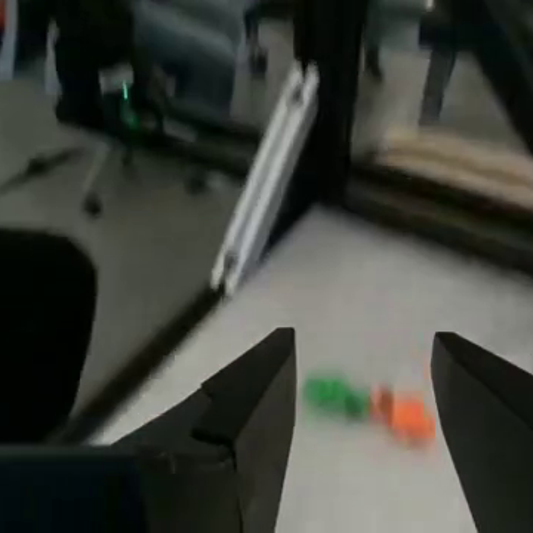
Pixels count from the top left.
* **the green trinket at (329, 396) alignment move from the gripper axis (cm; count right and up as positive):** [-0.5, -8.9]
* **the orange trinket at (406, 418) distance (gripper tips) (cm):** 13.8
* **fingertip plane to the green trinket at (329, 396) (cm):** 10.8
